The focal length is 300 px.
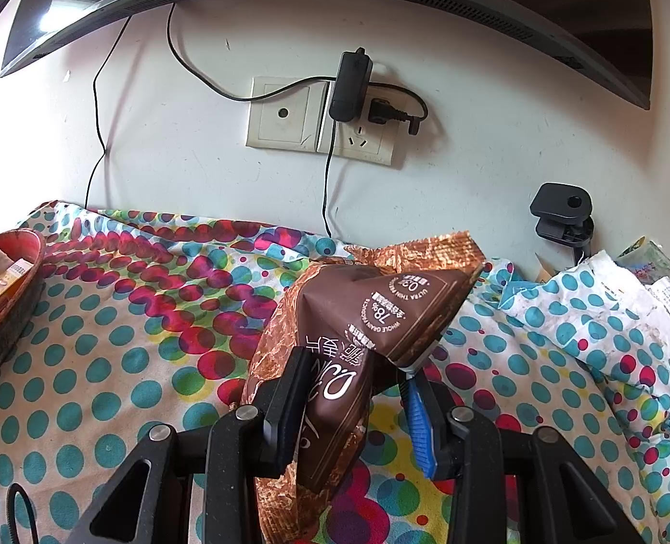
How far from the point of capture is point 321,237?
35.7 centimetres

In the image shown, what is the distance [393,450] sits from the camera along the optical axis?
0.15 meters

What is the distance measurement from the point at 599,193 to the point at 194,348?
53.1cm

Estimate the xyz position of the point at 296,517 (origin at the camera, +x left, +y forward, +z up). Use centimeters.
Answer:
(1.4, 7.0, -7.9)

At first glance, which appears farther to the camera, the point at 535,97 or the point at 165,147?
the point at 165,147

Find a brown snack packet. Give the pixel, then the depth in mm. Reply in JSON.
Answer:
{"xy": [369, 322], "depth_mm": 91}

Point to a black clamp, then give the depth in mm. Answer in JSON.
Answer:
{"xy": [564, 216], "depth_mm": 253}

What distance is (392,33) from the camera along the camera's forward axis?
9.50 inches

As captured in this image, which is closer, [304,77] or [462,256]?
[462,256]

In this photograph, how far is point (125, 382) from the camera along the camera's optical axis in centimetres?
16.0

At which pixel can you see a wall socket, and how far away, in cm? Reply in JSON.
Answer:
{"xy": [316, 120], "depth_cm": 29.3}

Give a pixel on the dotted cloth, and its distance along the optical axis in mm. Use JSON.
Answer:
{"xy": [114, 341], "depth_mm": 187}

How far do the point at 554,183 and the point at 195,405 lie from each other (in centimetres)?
43.2

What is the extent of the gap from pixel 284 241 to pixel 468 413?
0.31m

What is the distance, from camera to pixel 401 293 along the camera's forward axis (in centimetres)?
9.0

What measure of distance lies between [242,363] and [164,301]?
0.349 feet

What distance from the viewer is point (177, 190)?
34.8 cm

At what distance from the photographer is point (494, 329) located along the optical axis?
0.882 feet

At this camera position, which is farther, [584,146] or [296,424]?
[584,146]

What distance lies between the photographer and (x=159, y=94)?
0.929ft

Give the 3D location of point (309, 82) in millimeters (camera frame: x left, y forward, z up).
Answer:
(31, 274, 205)
